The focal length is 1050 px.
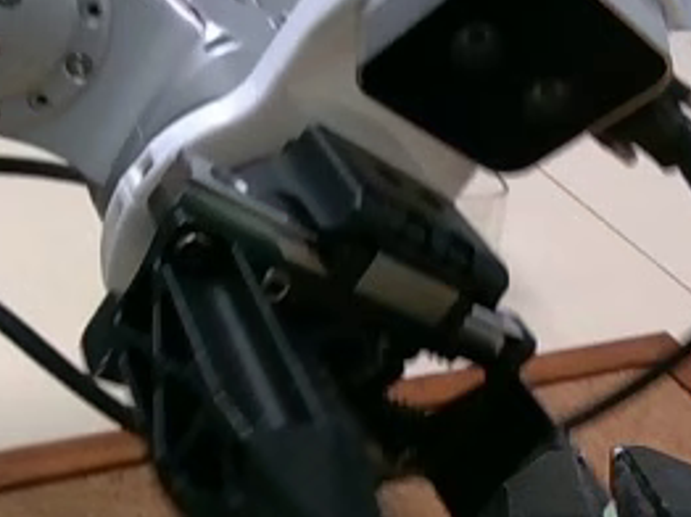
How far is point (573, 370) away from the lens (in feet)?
1.291

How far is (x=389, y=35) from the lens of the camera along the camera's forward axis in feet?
0.544

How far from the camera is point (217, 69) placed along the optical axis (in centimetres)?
23.1

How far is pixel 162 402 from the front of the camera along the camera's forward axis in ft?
0.564

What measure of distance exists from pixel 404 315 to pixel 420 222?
1.6cm

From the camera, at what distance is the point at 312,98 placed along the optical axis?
18.0cm

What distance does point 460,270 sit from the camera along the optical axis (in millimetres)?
175

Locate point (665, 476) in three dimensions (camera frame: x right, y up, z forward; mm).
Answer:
(26, -17, 80)

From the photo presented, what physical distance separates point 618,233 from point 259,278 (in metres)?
0.390

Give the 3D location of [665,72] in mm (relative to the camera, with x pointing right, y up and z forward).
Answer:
(52, 30, 169)

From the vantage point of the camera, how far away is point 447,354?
0.187 metres

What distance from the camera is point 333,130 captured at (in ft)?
0.599

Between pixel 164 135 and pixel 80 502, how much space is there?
15.8cm

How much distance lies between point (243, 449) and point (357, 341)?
38 mm

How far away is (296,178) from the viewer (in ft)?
0.585

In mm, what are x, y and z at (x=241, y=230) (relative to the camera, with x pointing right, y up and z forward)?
(-16, 4, 175)
